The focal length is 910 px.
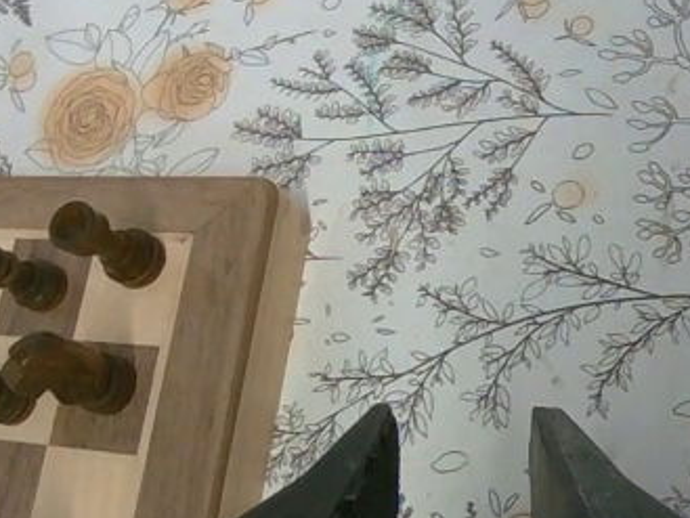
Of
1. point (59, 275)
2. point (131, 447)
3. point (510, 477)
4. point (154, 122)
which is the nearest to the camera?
point (510, 477)

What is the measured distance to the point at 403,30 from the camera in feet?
0.973

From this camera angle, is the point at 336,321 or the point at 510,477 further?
the point at 336,321

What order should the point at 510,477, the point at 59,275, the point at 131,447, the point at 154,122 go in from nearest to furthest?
the point at 510,477
the point at 131,447
the point at 59,275
the point at 154,122

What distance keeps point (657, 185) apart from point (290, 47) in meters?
0.133

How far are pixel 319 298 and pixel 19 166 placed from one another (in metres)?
0.134

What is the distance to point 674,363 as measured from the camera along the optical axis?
22.7 centimetres

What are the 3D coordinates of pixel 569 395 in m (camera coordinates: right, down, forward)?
(0.060, 0.036, 0.235)

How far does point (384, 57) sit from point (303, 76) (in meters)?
0.029

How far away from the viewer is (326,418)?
0.859 feet

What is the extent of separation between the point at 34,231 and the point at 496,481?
160 millimetres

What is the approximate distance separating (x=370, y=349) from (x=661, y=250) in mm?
87

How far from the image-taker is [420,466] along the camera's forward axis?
0.246 meters

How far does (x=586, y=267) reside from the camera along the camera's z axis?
0.245 meters

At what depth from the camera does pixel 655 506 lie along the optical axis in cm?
9.4

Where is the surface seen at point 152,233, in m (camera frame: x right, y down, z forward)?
(-0.055, -0.007, 0.276)

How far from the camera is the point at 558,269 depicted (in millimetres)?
248

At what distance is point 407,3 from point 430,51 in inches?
0.83

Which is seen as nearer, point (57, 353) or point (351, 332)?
point (57, 353)

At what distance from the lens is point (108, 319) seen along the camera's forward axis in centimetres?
27.2

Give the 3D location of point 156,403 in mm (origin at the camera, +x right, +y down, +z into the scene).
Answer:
(-51, 40, 256)

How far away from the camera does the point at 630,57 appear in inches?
10.27

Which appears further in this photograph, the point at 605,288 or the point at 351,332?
the point at 351,332
